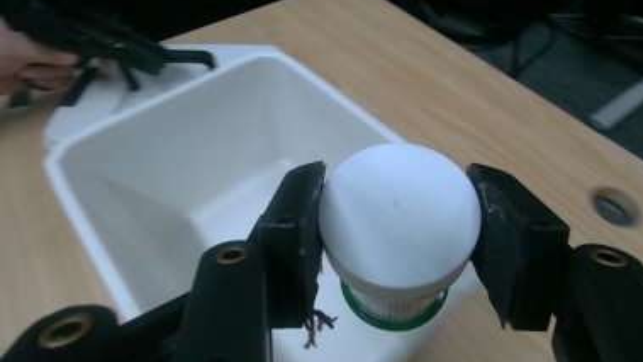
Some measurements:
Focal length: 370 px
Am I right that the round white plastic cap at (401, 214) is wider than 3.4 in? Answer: no
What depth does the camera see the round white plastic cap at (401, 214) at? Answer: 8.2 cm
